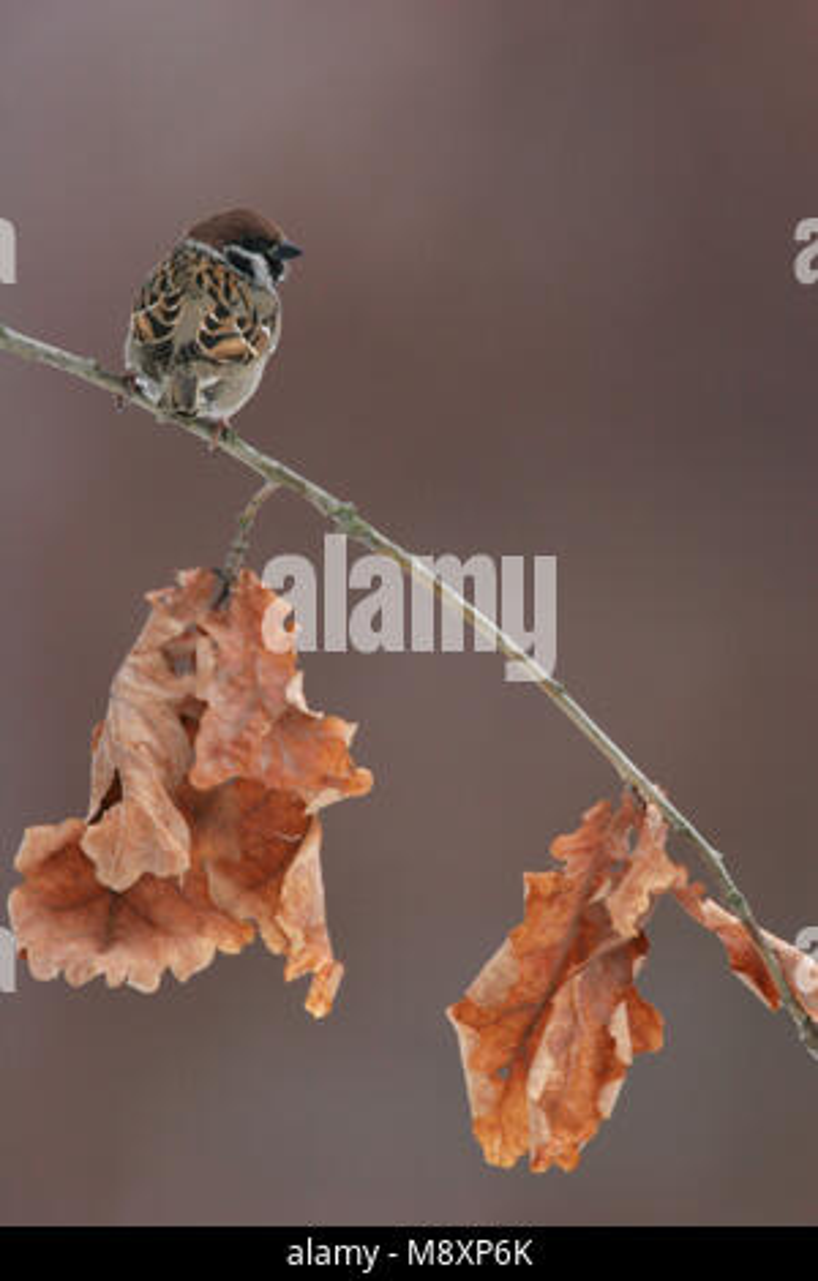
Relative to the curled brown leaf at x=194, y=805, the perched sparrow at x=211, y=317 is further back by 182 millimeters.
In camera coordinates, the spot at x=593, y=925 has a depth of 772 millimeters.
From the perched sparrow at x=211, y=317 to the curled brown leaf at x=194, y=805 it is 281 millimeters.
